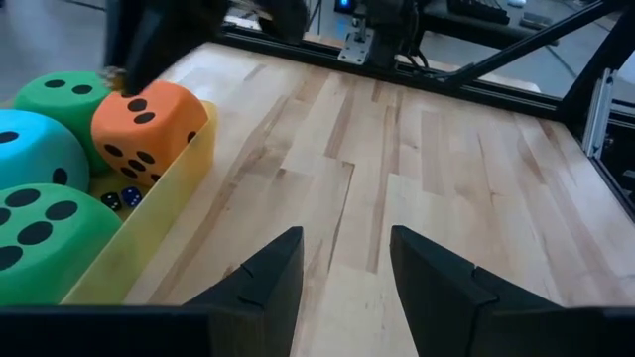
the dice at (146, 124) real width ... 8.6 cm
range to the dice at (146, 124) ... 27.9 cm
